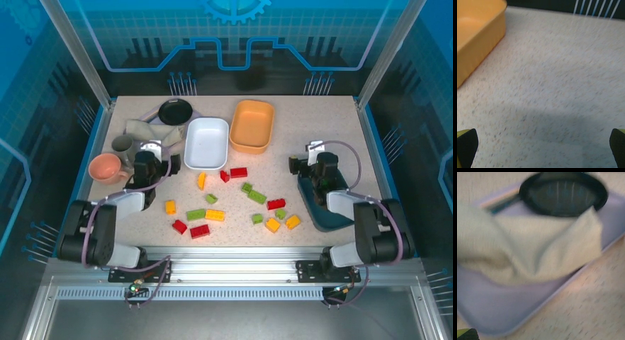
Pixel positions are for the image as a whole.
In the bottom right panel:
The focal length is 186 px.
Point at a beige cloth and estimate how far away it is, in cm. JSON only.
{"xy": [532, 248], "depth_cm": 22.0}
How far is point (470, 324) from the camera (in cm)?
18.8
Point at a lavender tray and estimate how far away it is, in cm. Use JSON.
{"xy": [508, 310], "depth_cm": 20.1}
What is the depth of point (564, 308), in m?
0.21
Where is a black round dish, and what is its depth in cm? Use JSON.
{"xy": [563, 193], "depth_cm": 32.4}
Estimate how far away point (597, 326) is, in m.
0.20
